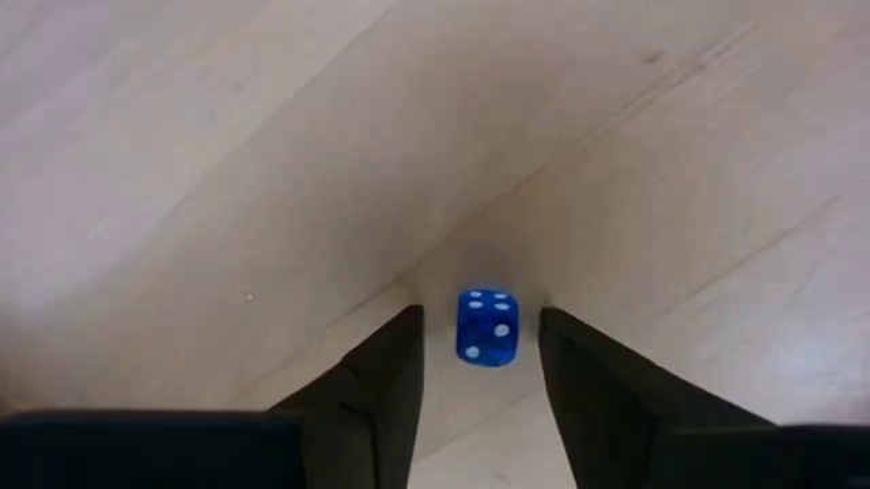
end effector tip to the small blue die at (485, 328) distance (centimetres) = 0.8
